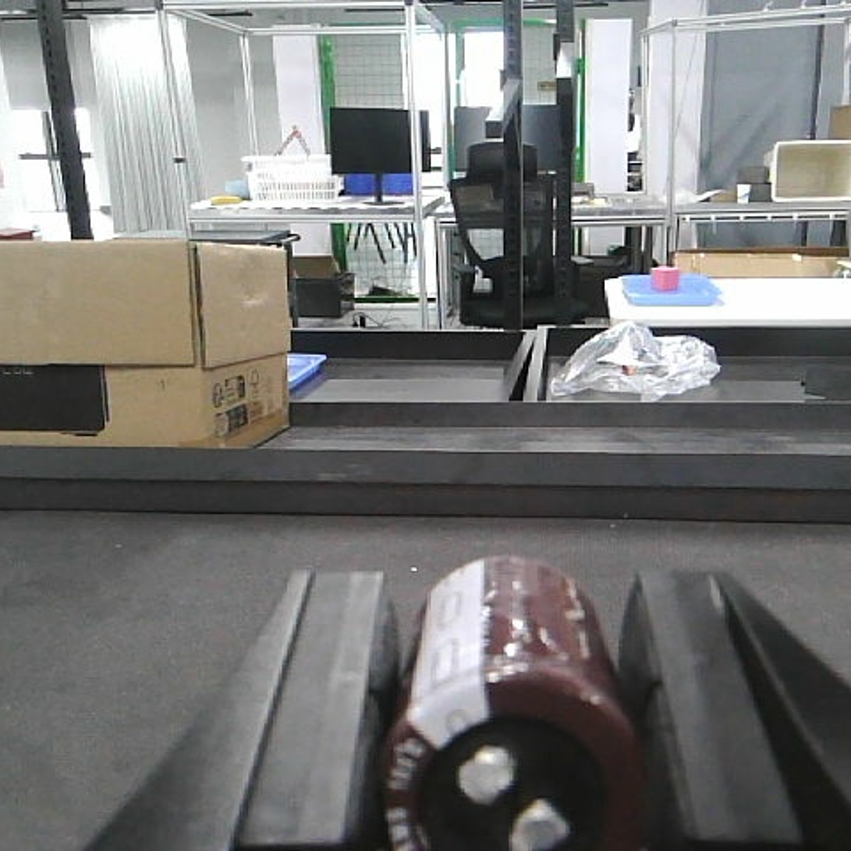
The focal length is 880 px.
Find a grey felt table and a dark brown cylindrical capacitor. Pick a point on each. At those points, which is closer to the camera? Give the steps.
Grey felt table: pixel (103, 605), depth ≈ 78.6 cm
Dark brown cylindrical capacitor: pixel (506, 711), depth ≈ 8.6 cm
Compare the depths: 8.6 < 78.6
Closer to the camera: dark brown cylindrical capacitor
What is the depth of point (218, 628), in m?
0.744
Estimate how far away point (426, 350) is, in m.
1.745
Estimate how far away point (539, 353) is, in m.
1.620
